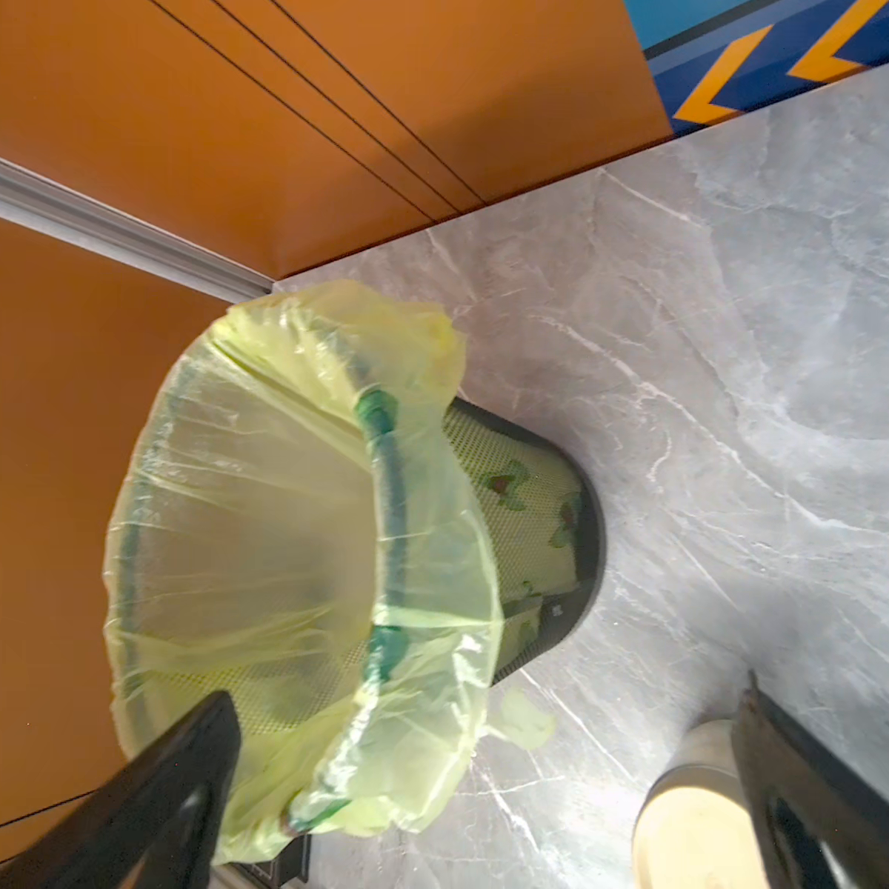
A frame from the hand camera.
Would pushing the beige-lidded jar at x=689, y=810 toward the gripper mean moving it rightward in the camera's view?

no

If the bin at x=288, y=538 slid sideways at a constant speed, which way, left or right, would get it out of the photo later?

right

